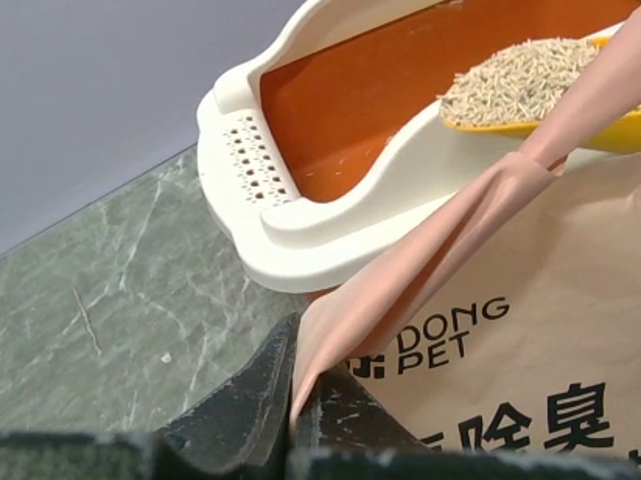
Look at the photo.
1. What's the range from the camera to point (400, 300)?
12 cm
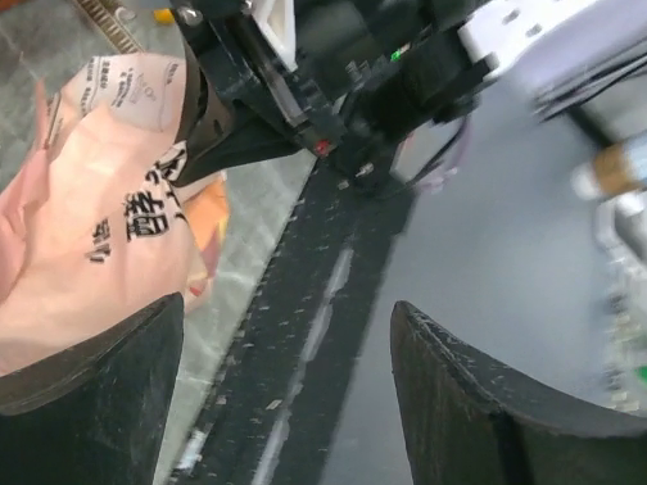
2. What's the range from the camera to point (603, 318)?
73 cm
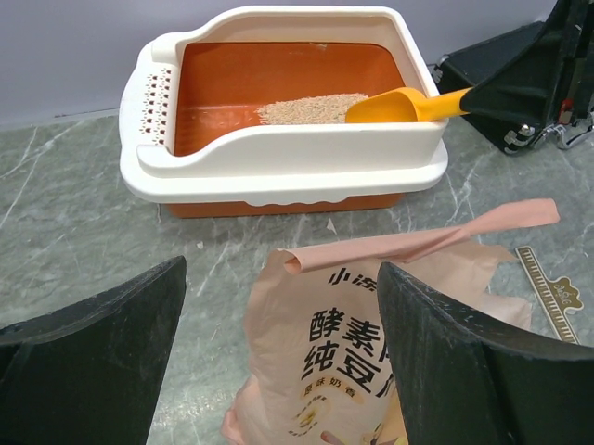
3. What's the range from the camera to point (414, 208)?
53 cm
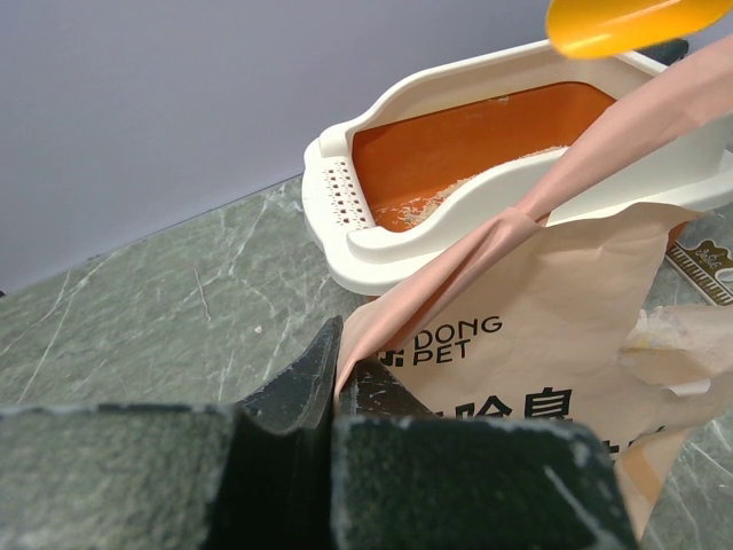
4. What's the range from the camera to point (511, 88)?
55 cm
